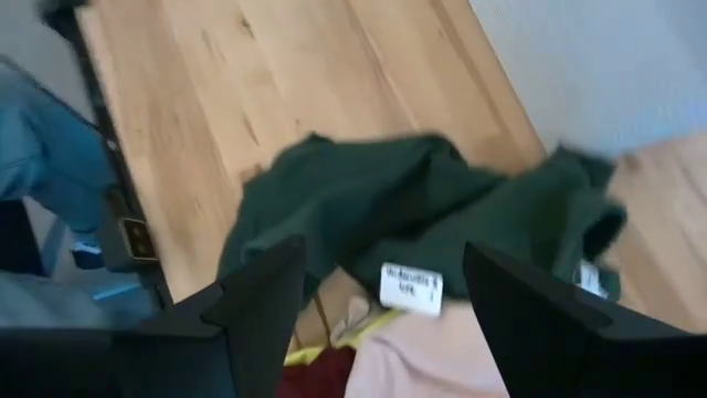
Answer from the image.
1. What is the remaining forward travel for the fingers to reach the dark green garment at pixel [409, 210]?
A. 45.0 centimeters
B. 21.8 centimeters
B
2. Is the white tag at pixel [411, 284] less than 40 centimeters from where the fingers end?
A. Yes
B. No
A
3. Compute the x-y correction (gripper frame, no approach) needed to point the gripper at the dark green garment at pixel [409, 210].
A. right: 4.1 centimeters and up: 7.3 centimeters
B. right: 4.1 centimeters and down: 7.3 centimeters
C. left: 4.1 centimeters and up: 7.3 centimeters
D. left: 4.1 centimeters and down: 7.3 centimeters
B
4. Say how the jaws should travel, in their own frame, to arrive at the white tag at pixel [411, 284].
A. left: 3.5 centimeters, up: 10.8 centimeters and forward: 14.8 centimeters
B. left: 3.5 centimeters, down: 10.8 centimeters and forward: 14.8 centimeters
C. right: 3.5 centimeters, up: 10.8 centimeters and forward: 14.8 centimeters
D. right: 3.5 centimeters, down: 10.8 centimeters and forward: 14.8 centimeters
D
